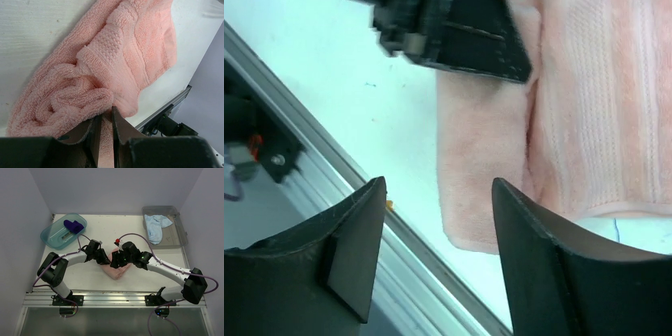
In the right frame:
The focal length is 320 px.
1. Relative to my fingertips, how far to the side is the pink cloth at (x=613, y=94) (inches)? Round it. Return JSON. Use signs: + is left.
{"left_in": -5}
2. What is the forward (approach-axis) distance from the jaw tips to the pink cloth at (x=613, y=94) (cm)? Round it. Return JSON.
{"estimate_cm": 9}
